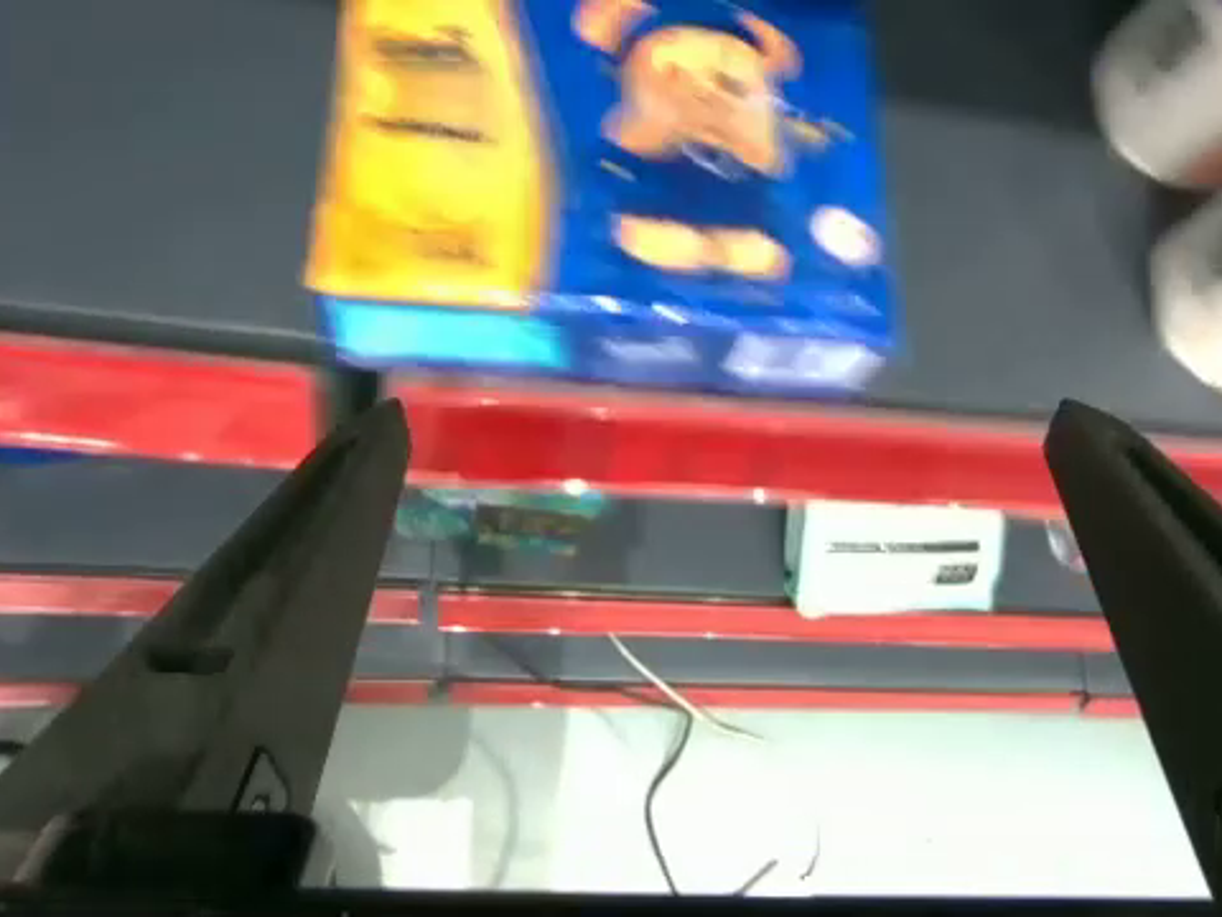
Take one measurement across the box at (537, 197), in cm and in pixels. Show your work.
True span ≈ 14.8 cm
Edge pixels: (319, 197), (882, 197)
Apparent span = 882 − 319 = 563 px
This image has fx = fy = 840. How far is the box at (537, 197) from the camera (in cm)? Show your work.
Distance from the camera = focal length × true span / apparent span = 840 × 14.8 / 563 = 22.1 cm
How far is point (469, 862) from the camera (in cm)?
97.6
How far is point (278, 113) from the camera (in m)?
0.26
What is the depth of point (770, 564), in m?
0.68
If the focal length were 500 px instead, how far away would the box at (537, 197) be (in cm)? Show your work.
Distance from the camera = focal length × true span / apparent span = 500 × 14.8 / 563 = 13.1 cm
